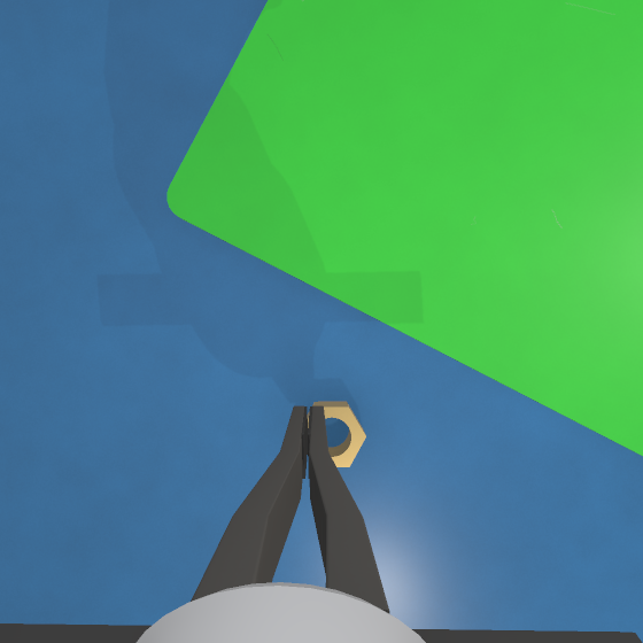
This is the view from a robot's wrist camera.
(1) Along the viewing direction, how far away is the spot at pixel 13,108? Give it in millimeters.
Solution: About 181 millimetres from the camera.
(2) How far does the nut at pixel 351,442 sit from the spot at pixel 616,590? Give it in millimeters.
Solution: approx 143 millimetres
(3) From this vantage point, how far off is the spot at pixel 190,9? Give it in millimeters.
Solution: That's 182 millimetres.
